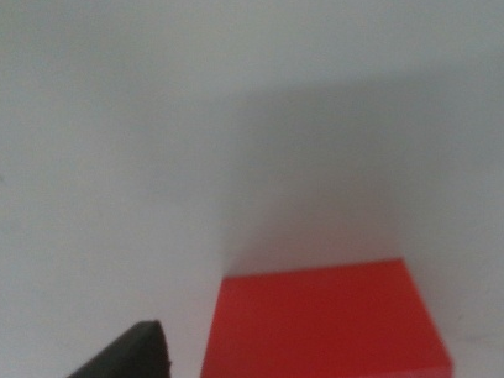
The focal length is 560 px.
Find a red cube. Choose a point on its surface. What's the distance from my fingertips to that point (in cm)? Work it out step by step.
Where the fingertips would meet: at (345, 361), depth ≈ 11.9 cm
Red cube: at (323, 334), depth ≈ 12.0 cm
Ahead = object depth - fingertip depth = 12.0 - 11.9 = 0.1 cm
Right of the fingertips ≈ -0.5 cm
Down from the fingertips ≈ -0.6 cm
Total distance = sqrt(ahead^2 + right^2 + down^2) = sqrt(0.1^2 + (-0.5)^2 + (-0.6)^2) = 0.8 cm
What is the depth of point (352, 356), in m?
0.11
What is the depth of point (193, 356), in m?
0.15
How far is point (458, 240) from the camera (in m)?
0.16
